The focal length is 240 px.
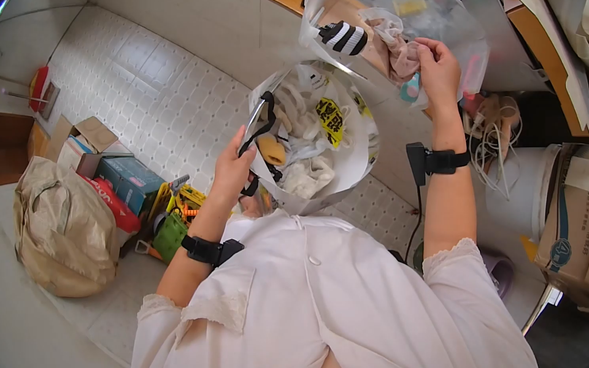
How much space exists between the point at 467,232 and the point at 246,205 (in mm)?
1123

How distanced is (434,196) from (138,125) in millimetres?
1562

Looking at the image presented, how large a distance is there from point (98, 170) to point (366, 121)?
3.977 feet

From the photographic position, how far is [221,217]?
0.379 meters

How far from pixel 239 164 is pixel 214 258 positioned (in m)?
0.160

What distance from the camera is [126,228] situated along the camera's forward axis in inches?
33.45

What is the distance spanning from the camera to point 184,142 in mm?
1305

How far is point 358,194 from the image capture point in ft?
4.831

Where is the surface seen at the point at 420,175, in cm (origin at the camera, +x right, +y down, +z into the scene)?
(20.8, -1.6, 36.6)

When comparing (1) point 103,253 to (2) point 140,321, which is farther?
(1) point 103,253

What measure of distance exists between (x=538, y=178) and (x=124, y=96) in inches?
77.94

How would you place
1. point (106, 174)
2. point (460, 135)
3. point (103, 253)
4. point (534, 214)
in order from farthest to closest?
1. point (106, 174)
2. point (103, 253)
3. point (534, 214)
4. point (460, 135)

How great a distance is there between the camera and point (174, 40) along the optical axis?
1156 mm

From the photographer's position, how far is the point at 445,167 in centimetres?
32.0

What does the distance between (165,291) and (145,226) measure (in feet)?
3.188

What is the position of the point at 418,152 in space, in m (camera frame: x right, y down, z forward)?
(0.199, -0.053, 0.355)

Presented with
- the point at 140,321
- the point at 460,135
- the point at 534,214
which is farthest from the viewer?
the point at 534,214

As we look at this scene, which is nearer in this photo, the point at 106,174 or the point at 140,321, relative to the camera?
the point at 140,321

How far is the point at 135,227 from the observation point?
948mm

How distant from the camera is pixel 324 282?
0.229 m

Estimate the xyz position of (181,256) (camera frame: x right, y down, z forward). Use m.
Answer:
(-0.182, 0.112, 0.347)

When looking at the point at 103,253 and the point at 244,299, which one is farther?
the point at 103,253

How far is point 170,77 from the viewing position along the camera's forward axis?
1272mm
